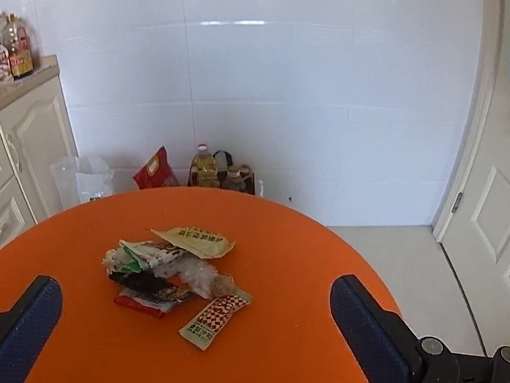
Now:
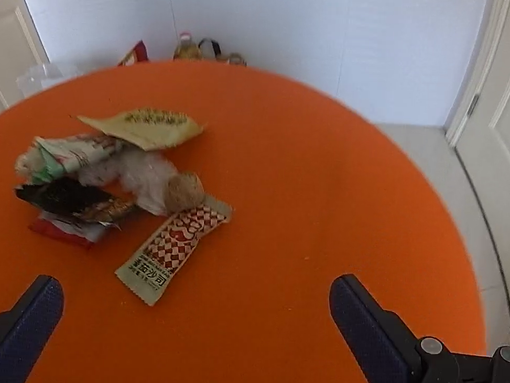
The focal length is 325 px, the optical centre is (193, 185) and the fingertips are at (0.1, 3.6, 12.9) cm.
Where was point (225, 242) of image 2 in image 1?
[248, 315]
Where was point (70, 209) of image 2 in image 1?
[150, 291]
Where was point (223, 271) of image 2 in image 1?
[246, 331]
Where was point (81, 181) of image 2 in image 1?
[155, 274]
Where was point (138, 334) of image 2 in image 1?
[194, 366]
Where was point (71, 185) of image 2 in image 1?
[147, 275]
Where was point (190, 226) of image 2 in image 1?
[226, 306]
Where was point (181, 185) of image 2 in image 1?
[222, 281]
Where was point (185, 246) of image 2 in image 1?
[224, 316]
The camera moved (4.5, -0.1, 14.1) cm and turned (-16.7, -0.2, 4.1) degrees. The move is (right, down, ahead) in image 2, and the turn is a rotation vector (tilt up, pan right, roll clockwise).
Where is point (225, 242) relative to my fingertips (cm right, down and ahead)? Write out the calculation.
Match in image 1: (248, 315)
Lens distortion: too large to triangulate
Estimated depth ~ 20.8 cm
Right of the camera = (x - centre x) * depth / focal length = (225 - 193) * 20.8 / 325 = 2.0 cm
Down from the camera = (y - centre y) * depth / focal length = (242 - 185) * 20.8 / 325 = 3.6 cm
From the fingertips = (right, down, depth) - fingertips = (2.0, 3.6, 20.8) - (0.1, 3.6, 12.9) = (1.9, 0.0, 7.9) cm
If I closed now, would that point be between the fingertips? no
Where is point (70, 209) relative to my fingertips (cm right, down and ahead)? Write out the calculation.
Match in image 1: (150, 291)
Lens distortion: small
With the camera's turn undone = (150, 291) rotated by (16.7, 0.2, -4.1) degrees = (157, 195)
Shift in x = 157 - 70 = 87 px
Pixels from centre = 157 - 193 = -36 px
Depth = (focal length * move right - pixels from centre * move ahead) / shift = (325 * 4.5 - (-36) * 14.1) / 87 = (1462.5 - (-507.6)) / 87 = 1970.1 / 87 = 22.6 cm
Right of the camera ~ -9.1 cm
Down from the camera ~ 1.8 cm
From the fingertips = (right, down, depth) - fingertips = (-9.1, 1.8, 22.6) - (0.1, 3.6, 12.9) = (-9.2, -1.8, 9.7) cm
If I closed now, would that point be between the fingertips? no
